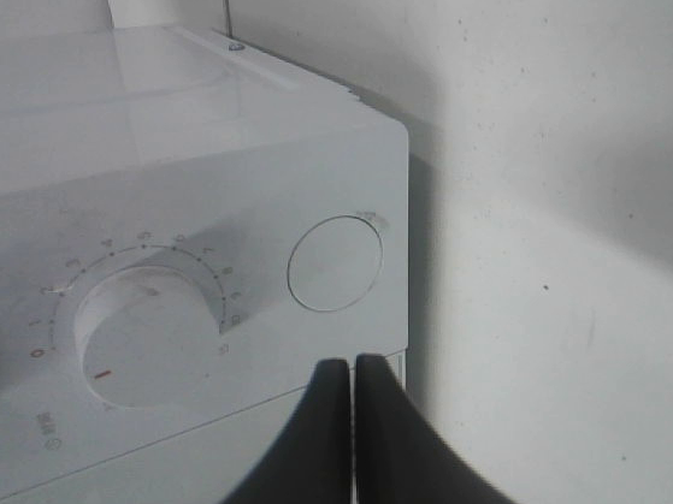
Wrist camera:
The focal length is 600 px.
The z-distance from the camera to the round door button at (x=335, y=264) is 7.6 inches.
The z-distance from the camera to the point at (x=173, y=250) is 6.6 inches.
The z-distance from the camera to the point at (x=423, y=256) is 8.7 inches.
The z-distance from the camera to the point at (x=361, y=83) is 9.6 inches.
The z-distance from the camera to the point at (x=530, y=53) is 6.1 inches.
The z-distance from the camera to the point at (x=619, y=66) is 5.2 inches.
